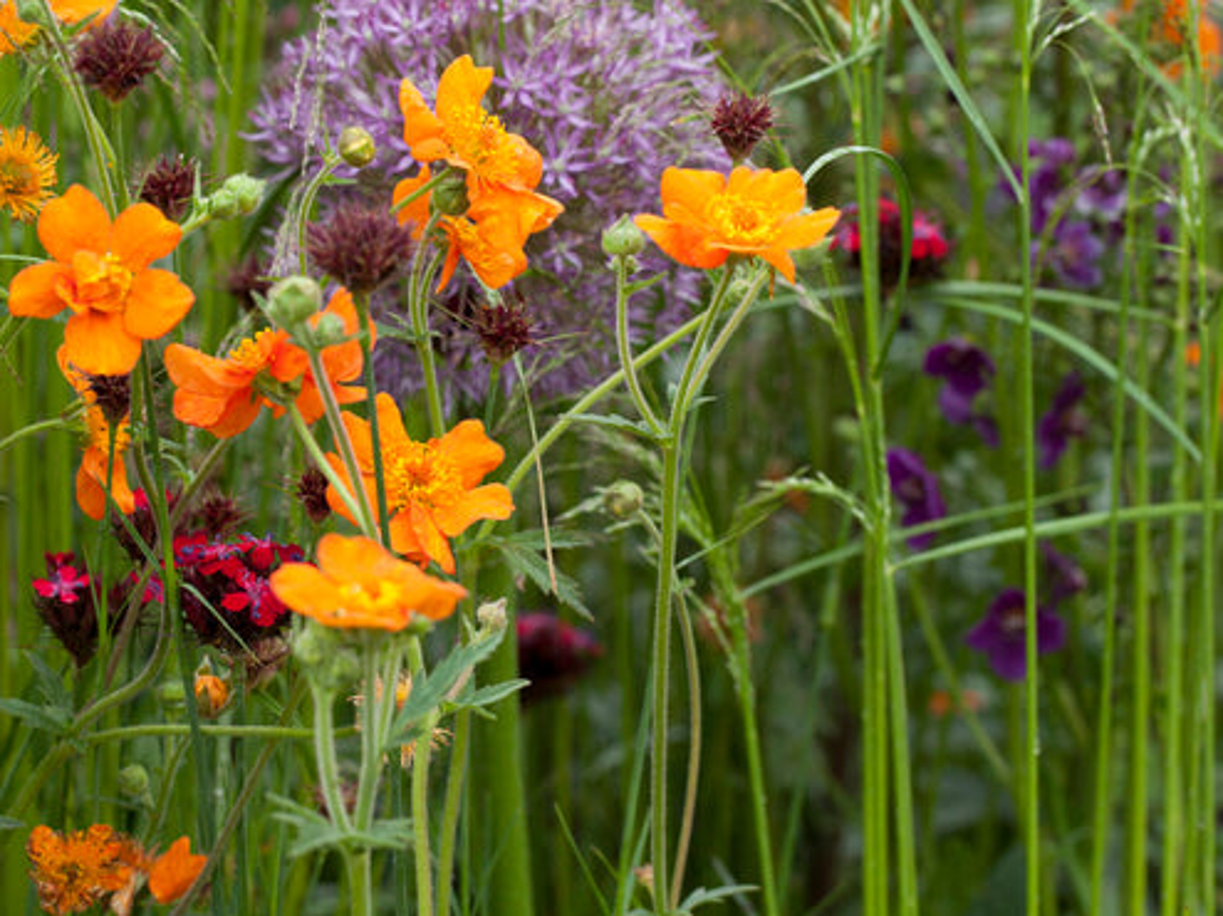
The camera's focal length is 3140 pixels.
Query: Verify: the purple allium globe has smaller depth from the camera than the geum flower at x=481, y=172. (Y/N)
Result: N
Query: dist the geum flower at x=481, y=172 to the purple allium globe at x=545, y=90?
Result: 12.5 centimeters
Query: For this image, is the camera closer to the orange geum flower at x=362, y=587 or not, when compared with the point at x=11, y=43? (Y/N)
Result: Y
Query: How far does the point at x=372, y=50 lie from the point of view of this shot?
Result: 74.9 centimeters
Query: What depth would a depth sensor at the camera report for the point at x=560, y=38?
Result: 73.9 centimeters
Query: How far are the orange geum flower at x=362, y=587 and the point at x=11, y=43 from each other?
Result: 15.0 centimeters
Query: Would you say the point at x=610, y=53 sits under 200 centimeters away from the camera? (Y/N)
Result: Y
